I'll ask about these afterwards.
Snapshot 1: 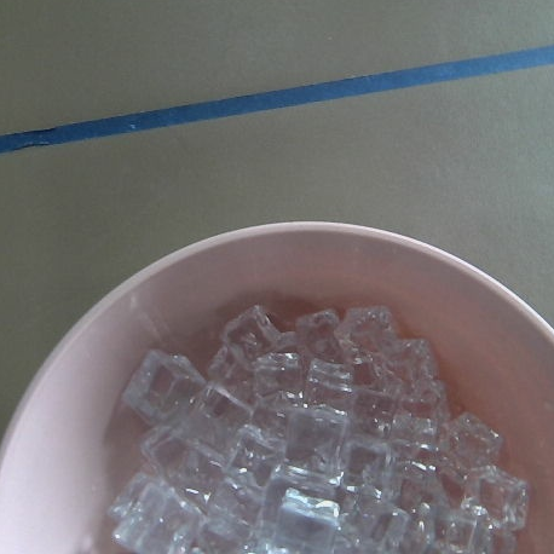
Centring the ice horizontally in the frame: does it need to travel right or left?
Right
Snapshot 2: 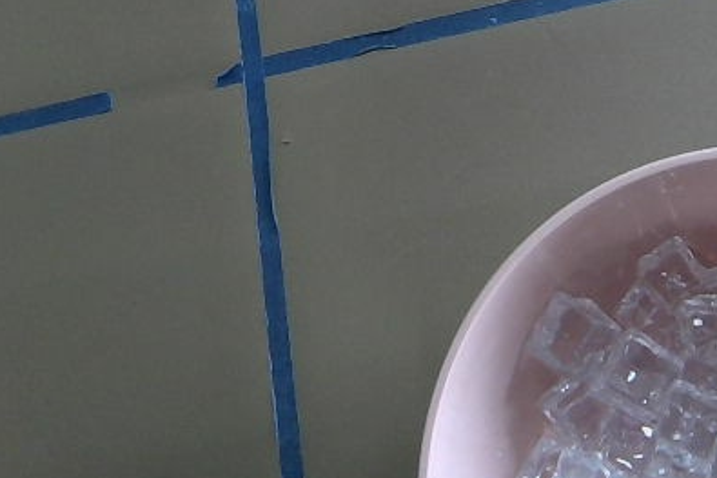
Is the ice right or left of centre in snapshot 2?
Right
